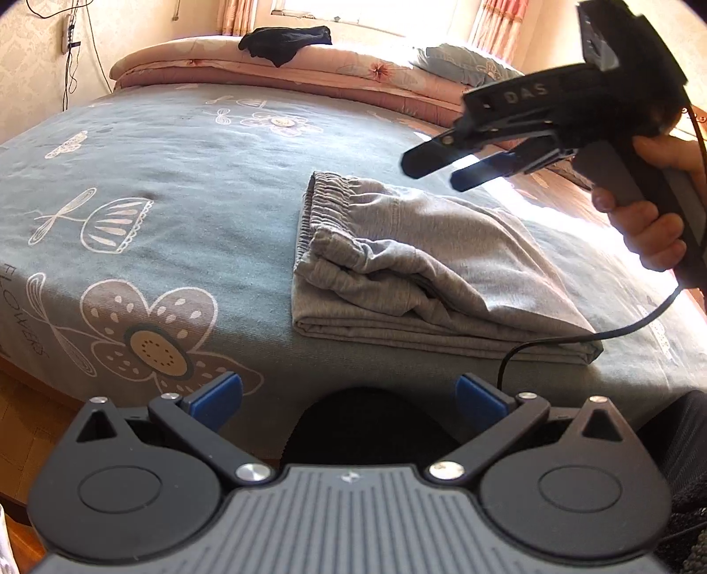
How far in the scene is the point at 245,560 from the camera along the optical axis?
36 millimetres

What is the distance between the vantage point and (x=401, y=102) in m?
1.026

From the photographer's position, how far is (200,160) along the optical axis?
0.432m

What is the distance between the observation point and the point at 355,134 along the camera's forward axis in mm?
674

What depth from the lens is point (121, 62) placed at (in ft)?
2.651

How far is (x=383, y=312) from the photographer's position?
248 millimetres

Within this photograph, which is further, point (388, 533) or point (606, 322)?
point (606, 322)

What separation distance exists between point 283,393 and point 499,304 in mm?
195

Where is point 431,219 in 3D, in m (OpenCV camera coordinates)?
(0.083, -0.079, 0.321)

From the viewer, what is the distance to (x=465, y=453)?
0.066m

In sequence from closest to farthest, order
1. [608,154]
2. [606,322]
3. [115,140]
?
[608,154], [606,322], [115,140]

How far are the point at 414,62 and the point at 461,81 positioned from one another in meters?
0.190

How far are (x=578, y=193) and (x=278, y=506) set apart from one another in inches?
52.78

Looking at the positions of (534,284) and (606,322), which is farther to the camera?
(606,322)

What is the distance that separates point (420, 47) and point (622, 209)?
1.090m

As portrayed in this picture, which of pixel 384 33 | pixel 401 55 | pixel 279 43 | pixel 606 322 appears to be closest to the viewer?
pixel 606 322

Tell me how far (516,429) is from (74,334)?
325 millimetres

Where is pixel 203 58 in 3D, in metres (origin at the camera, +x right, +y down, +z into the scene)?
(-0.532, -0.867, 0.867)

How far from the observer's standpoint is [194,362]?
0.234 meters

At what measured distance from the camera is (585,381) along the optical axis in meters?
0.280

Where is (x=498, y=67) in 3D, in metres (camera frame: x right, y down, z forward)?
(0.573, -0.887, 0.941)

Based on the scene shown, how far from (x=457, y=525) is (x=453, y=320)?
0.225 metres

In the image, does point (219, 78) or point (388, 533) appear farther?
point (219, 78)
